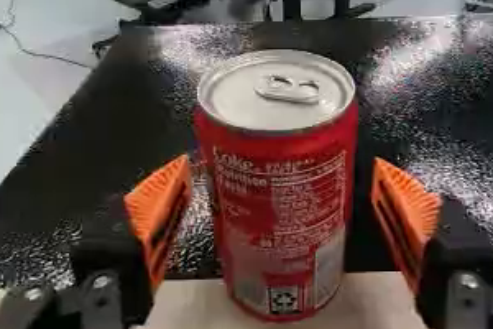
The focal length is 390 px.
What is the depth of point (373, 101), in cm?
32.3
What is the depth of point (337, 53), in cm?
39.9
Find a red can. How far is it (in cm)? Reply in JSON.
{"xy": [275, 119], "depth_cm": 12.1}
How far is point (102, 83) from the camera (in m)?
0.360
